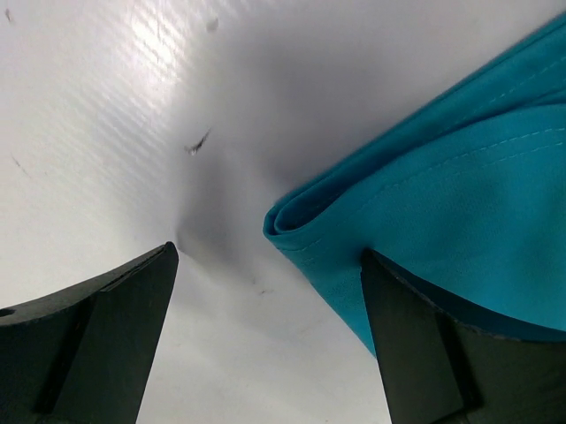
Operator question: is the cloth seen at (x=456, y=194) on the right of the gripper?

Yes

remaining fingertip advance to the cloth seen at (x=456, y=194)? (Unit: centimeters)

0.8

